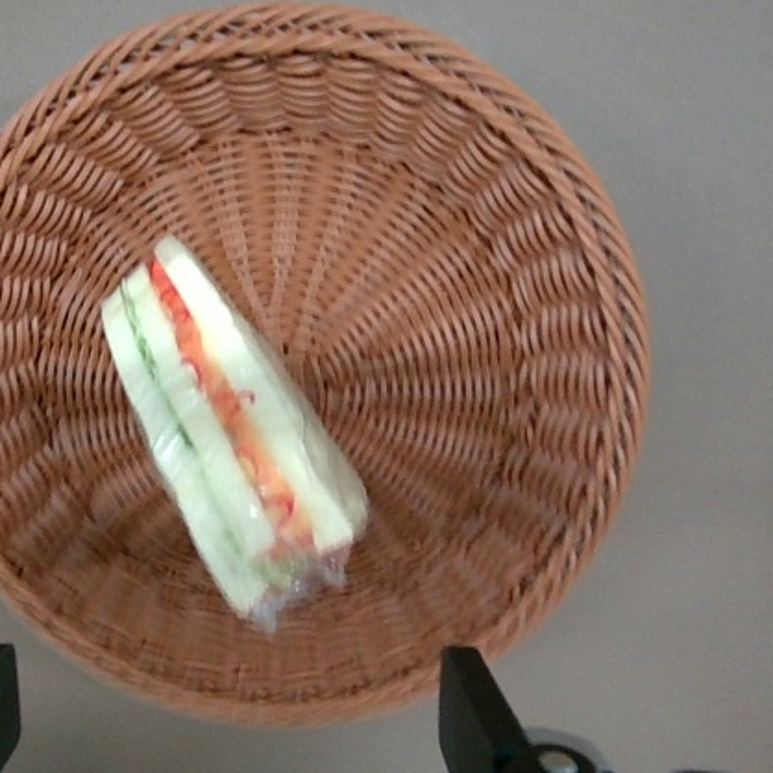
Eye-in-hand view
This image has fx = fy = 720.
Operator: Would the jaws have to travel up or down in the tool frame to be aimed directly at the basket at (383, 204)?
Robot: To aim directly at the basket at (383, 204), the end effector must shift, in its own frame, up.
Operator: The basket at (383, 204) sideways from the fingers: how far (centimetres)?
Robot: The horizontal offset in the image from the tool tip to the basket at (383, 204) is 5.4 cm to the right.
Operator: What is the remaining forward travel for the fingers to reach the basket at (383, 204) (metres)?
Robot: The approach depth from the fingertips to the basket at (383, 204) is about 0.168 m.
